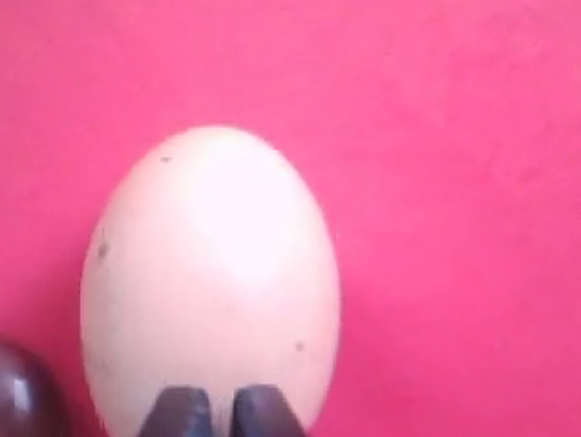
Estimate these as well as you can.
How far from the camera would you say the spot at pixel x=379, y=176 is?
16.4 centimeters

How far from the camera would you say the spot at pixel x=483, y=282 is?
16.3 centimeters

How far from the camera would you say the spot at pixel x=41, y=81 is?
16.5 centimeters

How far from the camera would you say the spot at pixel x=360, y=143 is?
16.3 centimeters

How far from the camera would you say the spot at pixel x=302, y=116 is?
16.4 centimeters

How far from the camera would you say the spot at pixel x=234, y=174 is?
13.9 centimeters

